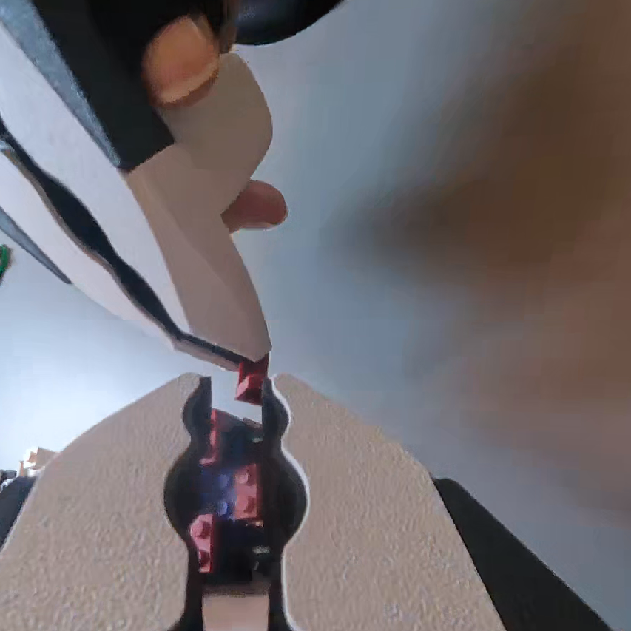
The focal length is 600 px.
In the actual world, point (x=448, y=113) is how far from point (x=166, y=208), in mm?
The distance is about 114 millimeters.
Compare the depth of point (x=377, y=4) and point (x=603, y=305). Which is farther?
Point (x=377, y=4) is farther.
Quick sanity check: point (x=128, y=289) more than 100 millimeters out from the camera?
Yes.
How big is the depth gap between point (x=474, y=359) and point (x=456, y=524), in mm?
Close to 80 millimeters.
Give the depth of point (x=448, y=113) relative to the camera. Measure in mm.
Point (x=448, y=113) sits about 209 millimeters away.
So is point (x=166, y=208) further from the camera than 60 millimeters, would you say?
Yes.
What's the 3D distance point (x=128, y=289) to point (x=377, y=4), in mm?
About 159 millimeters, straight-line.
